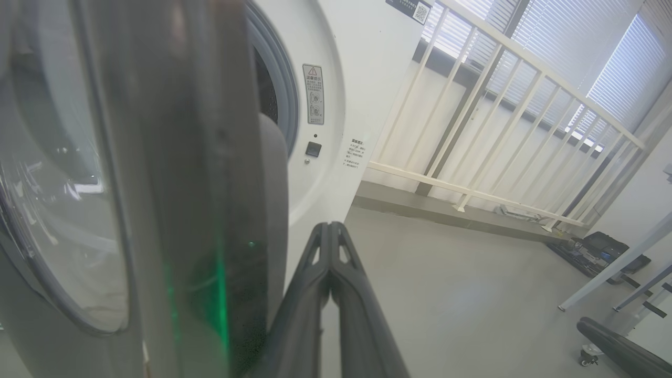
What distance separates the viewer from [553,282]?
53.11 inches

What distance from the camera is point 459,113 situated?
1343 millimetres

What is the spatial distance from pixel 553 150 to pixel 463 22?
113.3 centimetres

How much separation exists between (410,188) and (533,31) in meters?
1.045

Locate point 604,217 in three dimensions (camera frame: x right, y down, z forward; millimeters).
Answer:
(2252, 278, 2088)

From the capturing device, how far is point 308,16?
0.317 m

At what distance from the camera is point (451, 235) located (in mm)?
1461

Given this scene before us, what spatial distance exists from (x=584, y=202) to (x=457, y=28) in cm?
184.1

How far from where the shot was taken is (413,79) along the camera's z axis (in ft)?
3.869

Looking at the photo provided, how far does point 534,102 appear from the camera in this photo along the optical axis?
56.00 inches

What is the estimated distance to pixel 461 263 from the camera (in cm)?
119.9

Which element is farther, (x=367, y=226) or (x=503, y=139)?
(x=503, y=139)

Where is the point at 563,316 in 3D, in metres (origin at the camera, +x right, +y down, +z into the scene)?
(0.980, 0.569, 1.075)

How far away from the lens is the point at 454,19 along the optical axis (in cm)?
110.0

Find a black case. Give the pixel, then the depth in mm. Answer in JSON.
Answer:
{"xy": [604, 247], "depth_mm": 1893}

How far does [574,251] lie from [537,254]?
0.427 metres

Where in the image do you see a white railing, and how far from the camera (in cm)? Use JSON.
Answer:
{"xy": [484, 72], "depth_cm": 124.4}

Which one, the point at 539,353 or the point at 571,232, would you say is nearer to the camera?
the point at 539,353

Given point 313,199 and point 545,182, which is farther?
point 545,182
